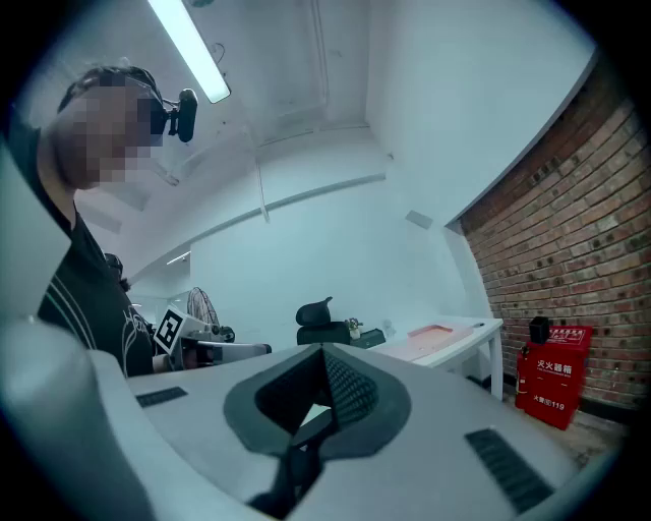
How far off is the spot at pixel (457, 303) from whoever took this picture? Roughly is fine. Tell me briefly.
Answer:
Relative to the camera, the spot at pixel (457, 303) sits at a depth of 98 cm.
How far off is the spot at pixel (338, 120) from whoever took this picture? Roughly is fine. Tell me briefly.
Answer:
Relative to the camera, the spot at pixel (338, 120) sits at a depth of 153 cm.
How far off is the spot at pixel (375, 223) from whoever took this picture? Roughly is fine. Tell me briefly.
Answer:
Relative to the camera, the spot at pixel (375, 223) sits at a depth of 126 cm.
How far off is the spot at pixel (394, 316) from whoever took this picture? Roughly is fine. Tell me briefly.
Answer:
Relative to the camera, the spot at pixel (394, 316) sits at a depth of 106 cm.
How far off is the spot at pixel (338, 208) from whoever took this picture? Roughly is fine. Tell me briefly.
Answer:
Relative to the camera, the spot at pixel (338, 208) sits at a depth of 132 cm.
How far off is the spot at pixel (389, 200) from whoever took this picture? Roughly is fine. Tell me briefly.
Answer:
Relative to the camera, the spot at pixel (389, 200) sits at a depth of 130 cm.
